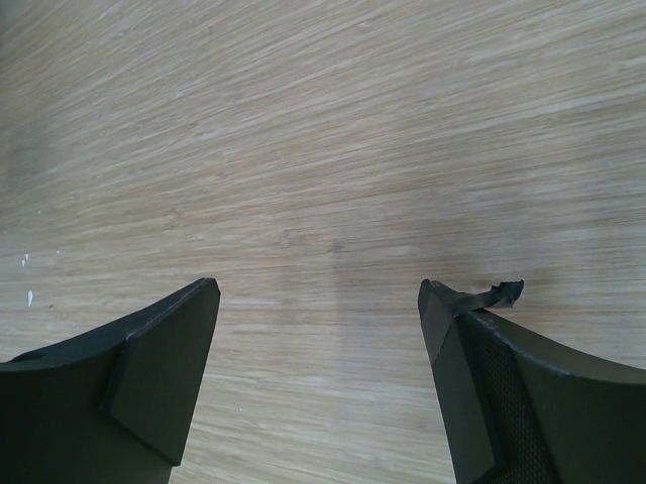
Measured from the camera, the closer of the spot at pixel x=12, y=267 and the spot at pixel x=630, y=287 is the spot at pixel x=630, y=287.
Looking through the camera, the spot at pixel x=457, y=420 is about 11.1 centimetres away.
Of the two, the spot at pixel x=425, y=74 and the spot at pixel x=498, y=396, the farther is the spot at pixel x=425, y=74.
From where the picture was taken, the spot at pixel x=91, y=209 is about 35.4 centimetres away.
The spot at pixel x=539, y=76 appears at a camera distance of 17.3 centimetres.
The real-world distance between the spot at pixel x=539, y=76 and the spot at pixel x=91, y=209 is approximately 35.8 centimetres.
